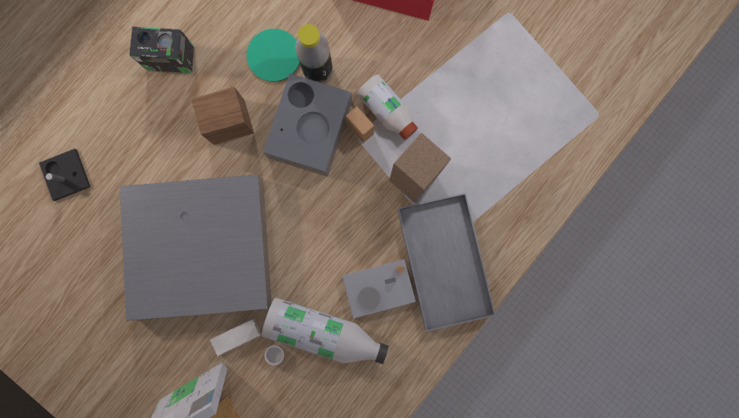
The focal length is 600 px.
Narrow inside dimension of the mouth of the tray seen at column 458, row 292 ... 10.7 centimeters
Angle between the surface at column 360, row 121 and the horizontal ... 1 degree
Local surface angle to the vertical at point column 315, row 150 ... 90 degrees
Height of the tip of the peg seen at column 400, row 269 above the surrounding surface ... 4.4 centimeters
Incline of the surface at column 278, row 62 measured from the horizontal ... 0 degrees
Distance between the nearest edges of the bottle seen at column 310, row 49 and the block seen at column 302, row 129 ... 0.7 centimeters
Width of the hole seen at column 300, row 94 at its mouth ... 4.2 centimeters
